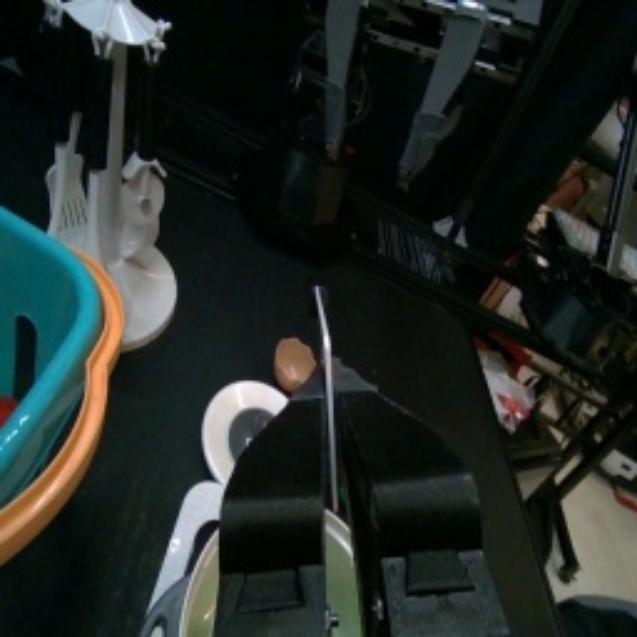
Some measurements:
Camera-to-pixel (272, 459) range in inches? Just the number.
3.4
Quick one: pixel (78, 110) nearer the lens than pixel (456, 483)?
nope
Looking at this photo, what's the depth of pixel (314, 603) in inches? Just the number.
2.7
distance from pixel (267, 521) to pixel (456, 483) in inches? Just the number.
1.4
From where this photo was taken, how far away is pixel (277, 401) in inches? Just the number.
15.4
